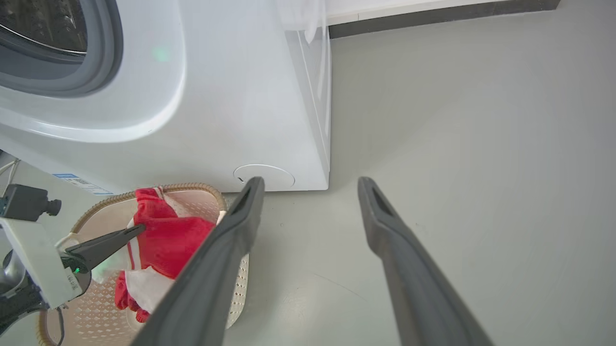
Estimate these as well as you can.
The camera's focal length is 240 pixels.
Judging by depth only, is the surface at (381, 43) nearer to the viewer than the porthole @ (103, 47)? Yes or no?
No.
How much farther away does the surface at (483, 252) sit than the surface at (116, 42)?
0.146 m, approximately.
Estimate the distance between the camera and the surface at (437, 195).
The camera is 0.460 m from the surface at (437, 195).
